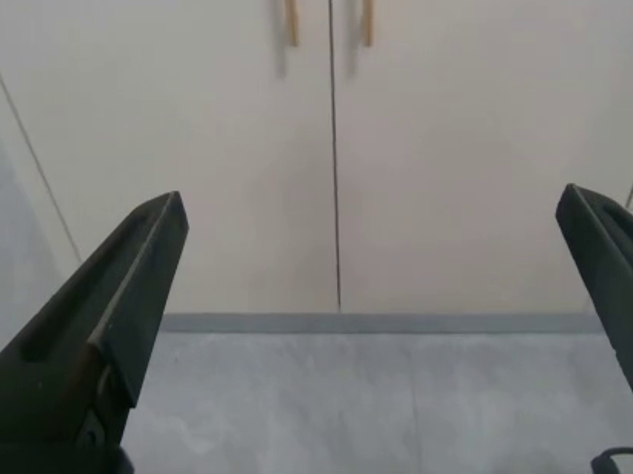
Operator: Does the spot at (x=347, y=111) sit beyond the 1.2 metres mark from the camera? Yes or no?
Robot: no
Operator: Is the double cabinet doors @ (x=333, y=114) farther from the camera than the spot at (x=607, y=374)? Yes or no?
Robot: no
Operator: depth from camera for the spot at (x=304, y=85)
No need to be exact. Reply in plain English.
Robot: The camera sees the spot at (x=304, y=85) at a depth of 0.59 metres.
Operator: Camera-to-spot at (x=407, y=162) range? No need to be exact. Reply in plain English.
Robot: The z-distance from the camera to the spot at (x=407, y=162) is 0.64 metres.
